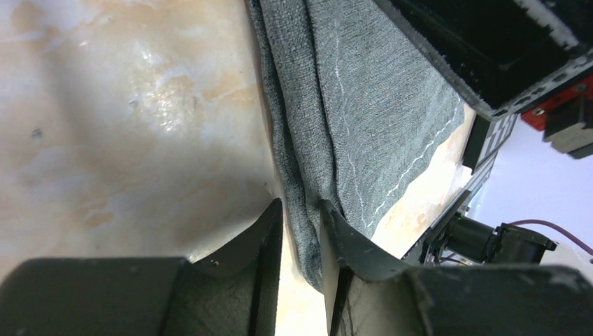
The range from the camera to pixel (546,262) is 403 millimeters.
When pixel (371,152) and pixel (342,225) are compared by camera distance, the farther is pixel (371,152).
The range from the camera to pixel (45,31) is 68 millimeters.
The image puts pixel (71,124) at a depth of 78 millimeters.
